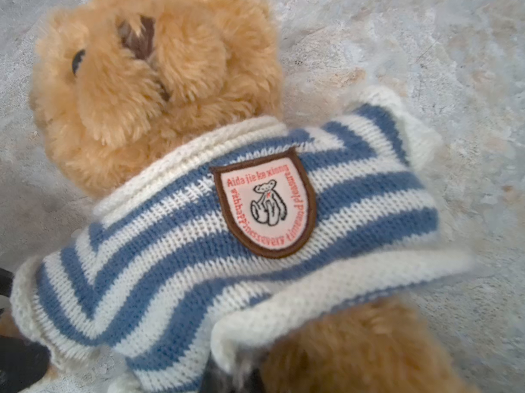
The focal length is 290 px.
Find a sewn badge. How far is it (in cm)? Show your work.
Location: (264, 188)
Edges: (256, 158), (282, 256)
Apparent size = √((282 - 256)² + (256 - 158)²) = 101 px
Physical size ≈ 3.6 cm
Distance = focal length × physical size / apparent size = 290 × 3.6 / 101 = 10.3 cm
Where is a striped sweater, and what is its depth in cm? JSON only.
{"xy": [158, 287], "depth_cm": 9.3}
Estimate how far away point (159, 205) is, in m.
0.104
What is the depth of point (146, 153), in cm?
12.0
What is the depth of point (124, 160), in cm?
12.0
